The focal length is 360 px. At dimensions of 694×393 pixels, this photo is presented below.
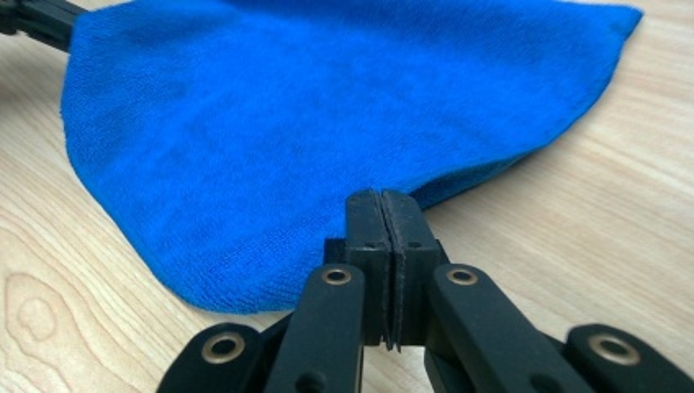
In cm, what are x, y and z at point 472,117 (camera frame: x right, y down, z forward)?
(6.5, -4.1, 18.3)

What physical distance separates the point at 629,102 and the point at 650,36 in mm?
60

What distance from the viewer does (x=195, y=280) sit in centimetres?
14.2

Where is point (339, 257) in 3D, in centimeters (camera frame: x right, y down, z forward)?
(-0.2, 1.5, 8.8)

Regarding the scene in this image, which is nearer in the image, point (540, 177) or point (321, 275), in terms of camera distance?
point (321, 275)

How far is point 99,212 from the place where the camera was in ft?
0.597

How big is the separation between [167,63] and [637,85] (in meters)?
0.273

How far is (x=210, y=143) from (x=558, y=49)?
19.5cm

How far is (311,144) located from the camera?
186 mm

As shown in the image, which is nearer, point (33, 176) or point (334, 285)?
point (334, 285)

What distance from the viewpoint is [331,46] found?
0.229 m

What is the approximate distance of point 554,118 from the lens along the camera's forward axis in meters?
0.175

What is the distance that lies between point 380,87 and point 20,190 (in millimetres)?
211

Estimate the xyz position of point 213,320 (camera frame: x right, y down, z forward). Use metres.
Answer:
(-0.049, 0.046, 0.131)

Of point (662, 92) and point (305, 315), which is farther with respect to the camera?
point (662, 92)

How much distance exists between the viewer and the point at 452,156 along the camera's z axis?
0.170 meters

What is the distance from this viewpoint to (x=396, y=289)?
0.260ft

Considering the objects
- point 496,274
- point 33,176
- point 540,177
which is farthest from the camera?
point 33,176

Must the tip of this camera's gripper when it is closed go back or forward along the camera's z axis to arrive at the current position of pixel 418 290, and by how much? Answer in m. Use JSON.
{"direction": "back", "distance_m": 0.036}

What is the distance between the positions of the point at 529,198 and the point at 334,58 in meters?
0.141

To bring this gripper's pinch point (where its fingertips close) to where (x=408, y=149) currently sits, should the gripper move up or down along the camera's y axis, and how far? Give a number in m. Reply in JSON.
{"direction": "up", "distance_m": 0.029}

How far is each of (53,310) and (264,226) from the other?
0.098m

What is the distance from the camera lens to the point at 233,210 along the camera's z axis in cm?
17.0

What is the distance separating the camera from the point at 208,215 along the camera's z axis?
17.0 centimetres

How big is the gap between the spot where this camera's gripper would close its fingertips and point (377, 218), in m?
0.022

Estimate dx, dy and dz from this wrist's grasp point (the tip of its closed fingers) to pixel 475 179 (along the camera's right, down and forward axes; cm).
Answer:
(4.8, -1.4, 4.4)

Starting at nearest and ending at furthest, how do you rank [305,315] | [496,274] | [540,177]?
[305,315], [496,274], [540,177]
